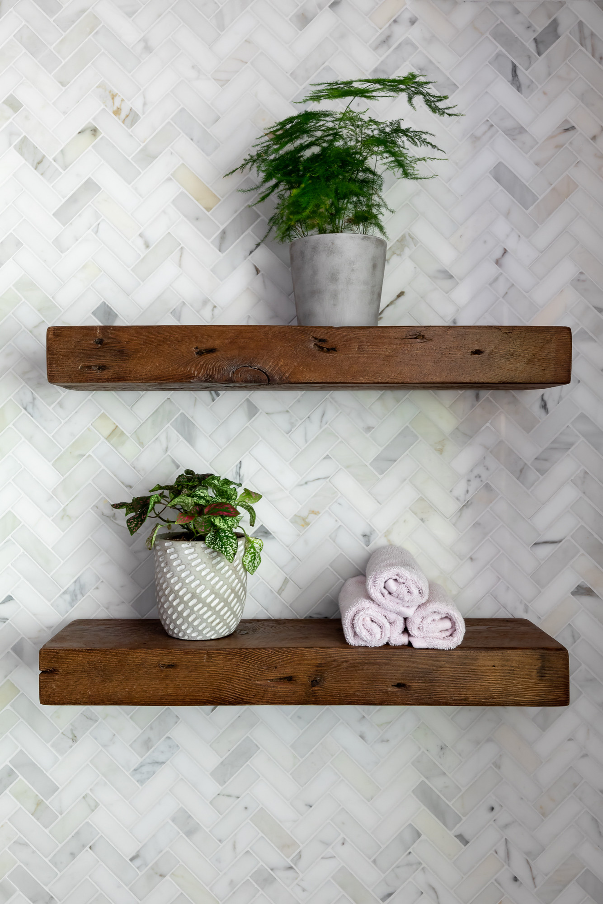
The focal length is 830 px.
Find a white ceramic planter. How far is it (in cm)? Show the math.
Pixel: (198, 588)
Edge pixels: (174, 539), (221, 636)
Apparent size = √((221 - 174)² + (636 - 539)²) = 108 px
Actual size ≈ 12.6 cm
Distance = focal length × actual size / apparent size = 830 × 12.6 / 108 = 96.8 cm
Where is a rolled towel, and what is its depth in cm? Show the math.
Pixel: (435, 622)
Edge pixels: (431, 649), (441, 585)
Apparent size = √((441 - 431)² + (649 - 585)²) = 65 px
Actual size ≈ 7.5 cm
Distance = focal length × actual size / apparent size = 830 × 7.5 / 65 = 95.8 cm
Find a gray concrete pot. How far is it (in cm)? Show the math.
Pixel: (338, 278)
Edge pixels: (319, 325), (355, 232)
Apparent size = √((355 - 319)² + (325 - 232)²) = 100 px
Actual size ≈ 11.5 cm
Distance = focal length × actual size / apparent size = 830 × 11.5 / 100 = 95.5 cm
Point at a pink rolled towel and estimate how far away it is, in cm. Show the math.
Pixel: (396, 580)
Edge pixels: (377, 549), (414, 609)
Apparent size = √((414 - 377)² + (609 - 549)²) = 70 px
Actual size ≈ 8.1 cm
Distance = focal length × actual size / apparent size = 830 × 8.1 / 70 = 96.0 cm
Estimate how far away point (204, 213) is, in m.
1.09
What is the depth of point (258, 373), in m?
0.93
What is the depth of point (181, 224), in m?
1.09
